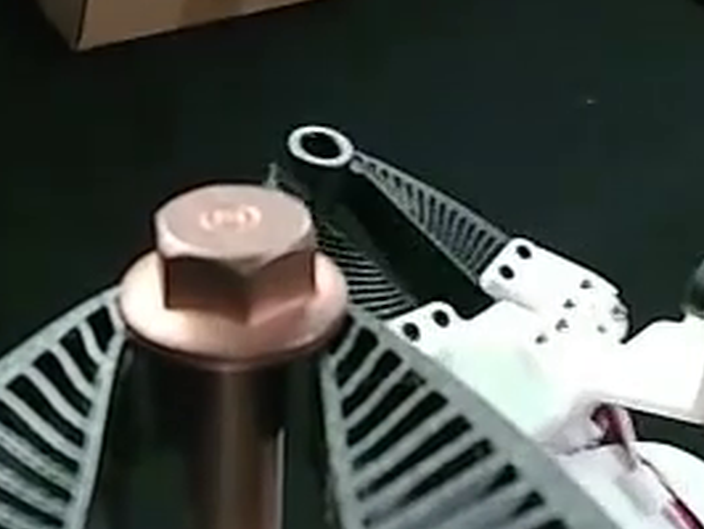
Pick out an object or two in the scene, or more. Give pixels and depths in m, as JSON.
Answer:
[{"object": "copper-coloured hex-head metal bolt", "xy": [234, 284], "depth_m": 0.114}]

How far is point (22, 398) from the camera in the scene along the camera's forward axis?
0.107 metres

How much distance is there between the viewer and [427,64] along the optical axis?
0.667 m

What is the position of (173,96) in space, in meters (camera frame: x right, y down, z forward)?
(-0.087, -0.081, 0.579)

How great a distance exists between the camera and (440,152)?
0.620 m

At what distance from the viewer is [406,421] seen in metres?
0.106

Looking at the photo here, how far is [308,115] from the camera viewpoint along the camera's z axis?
1.992 feet

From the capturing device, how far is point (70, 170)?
1.726 feet

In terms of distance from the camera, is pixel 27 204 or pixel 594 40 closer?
pixel 27 204

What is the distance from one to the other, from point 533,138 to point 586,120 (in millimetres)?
46

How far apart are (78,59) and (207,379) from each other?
0.490 metres

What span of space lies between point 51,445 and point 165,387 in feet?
0.057

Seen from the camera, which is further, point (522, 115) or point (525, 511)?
point (522, 115)

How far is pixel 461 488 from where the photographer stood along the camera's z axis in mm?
98

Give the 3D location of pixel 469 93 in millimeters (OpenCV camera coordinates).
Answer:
(66, -94, 663)

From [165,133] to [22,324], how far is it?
0.418 ft

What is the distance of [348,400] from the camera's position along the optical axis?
0.109m

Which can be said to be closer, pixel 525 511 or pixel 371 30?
pixel 525 511
